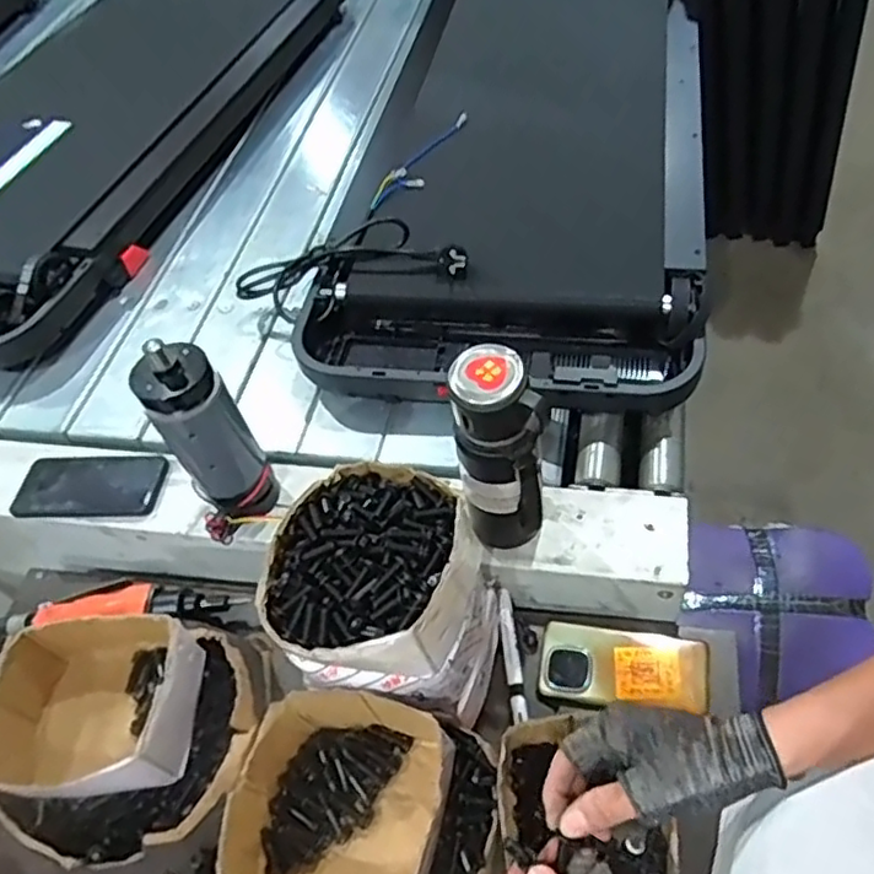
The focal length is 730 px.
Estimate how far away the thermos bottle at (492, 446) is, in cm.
66.3
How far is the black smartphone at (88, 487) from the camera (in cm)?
82.5
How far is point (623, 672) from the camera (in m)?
0.721
